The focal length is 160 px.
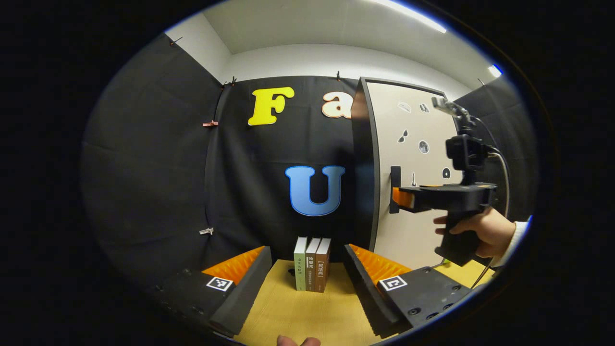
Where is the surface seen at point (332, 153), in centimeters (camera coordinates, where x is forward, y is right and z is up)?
(85.6, 15.1, 14.6)

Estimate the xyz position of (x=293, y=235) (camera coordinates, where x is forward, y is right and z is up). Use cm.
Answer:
(83.3, -7.6, -39.6)

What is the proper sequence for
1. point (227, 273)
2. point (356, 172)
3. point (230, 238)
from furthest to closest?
1. point (230, 238)
2. point (356, 172)
3. point (227, 273)

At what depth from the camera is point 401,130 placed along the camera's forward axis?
383 millimetres

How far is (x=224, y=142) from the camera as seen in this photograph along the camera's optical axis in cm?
78.9

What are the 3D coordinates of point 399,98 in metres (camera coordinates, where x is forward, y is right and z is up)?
(0.385, 0.316, 0.296)

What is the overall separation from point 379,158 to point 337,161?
18.14 inches

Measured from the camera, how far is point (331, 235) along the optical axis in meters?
0.839

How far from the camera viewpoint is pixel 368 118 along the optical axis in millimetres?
425

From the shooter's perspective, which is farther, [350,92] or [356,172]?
[350,92]

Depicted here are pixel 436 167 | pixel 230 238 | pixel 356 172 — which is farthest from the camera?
pixel 230 238

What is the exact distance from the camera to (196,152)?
670 mm

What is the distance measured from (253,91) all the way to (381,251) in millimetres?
1165

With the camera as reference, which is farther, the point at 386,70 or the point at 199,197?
the point at 386,70

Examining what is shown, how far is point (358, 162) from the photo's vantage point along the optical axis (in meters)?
0.615

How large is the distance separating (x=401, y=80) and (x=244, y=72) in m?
1.286

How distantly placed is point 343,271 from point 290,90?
1.267 meters

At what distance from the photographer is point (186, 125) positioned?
0.562m

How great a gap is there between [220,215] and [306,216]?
507mm

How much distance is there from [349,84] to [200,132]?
1010mm

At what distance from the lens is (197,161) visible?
68.1cm

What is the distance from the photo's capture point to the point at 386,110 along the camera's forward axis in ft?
1.298
